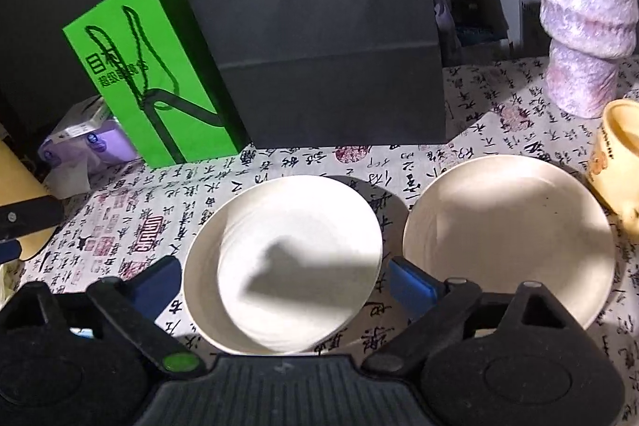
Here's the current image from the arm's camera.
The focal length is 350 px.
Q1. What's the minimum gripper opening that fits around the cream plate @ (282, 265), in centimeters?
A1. 19.7 centimeters

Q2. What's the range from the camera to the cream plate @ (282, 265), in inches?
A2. 13.4 inches

